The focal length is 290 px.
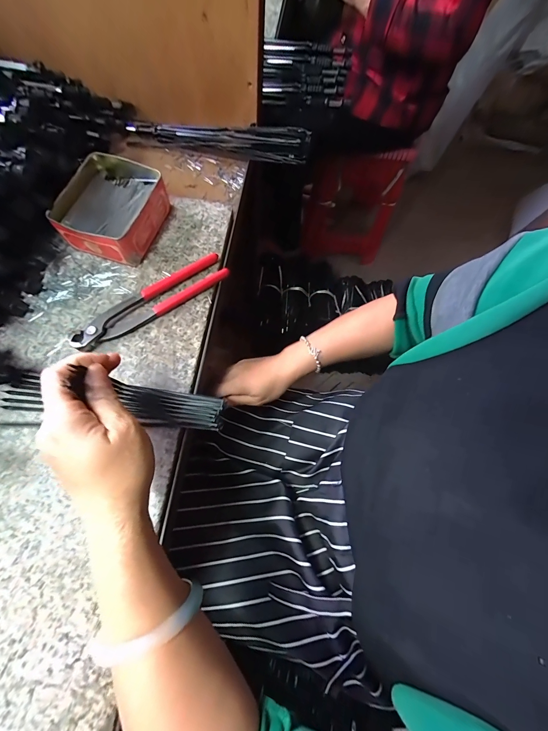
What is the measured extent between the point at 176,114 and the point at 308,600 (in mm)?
736

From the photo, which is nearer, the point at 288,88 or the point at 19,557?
the point at 19,557

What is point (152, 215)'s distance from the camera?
1.220 ft

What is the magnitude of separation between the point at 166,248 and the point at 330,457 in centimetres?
37.1

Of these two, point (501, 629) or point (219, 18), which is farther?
point (219, 18)

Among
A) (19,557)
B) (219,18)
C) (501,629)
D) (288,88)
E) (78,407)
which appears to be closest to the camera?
(501,629)

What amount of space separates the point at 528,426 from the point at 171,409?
30.5 cm

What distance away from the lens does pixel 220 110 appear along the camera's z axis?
46.6 cm

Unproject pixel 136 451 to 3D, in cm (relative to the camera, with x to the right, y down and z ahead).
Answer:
(-9.5, 5.9, 20.0)

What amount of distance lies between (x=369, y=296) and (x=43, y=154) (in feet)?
3.47

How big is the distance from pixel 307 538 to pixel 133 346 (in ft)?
1.14

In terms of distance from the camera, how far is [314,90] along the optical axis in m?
0.47

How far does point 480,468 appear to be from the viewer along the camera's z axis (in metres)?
0.20

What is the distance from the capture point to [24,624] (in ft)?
0.82

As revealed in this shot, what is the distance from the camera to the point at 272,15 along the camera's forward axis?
1.841ft

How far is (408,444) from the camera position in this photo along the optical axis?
26.8 cm

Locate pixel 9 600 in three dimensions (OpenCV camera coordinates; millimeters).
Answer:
(-233, 207, 254)

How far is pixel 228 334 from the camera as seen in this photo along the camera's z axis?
1.06 metres

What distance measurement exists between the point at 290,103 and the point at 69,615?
2.336 ft

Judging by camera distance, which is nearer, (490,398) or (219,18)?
(490,398)

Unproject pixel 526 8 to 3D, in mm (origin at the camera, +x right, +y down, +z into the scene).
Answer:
(1053, -1491, 1206)

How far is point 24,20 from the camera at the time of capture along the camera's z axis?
0.39 meters

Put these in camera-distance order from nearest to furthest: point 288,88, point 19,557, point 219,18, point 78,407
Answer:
point 78,407 < point 19,557 < point 219,18 < point 288,88
